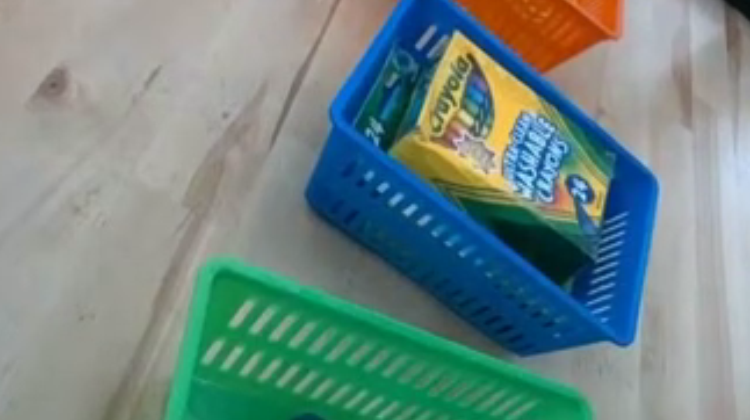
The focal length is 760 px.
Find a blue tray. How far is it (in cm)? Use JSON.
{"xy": [484, 300], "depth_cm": 31.2}
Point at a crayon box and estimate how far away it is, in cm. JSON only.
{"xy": [507, 128], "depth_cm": 31.7}
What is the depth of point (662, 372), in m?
0.392
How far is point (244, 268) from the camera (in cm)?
21.5
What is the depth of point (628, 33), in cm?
53.1
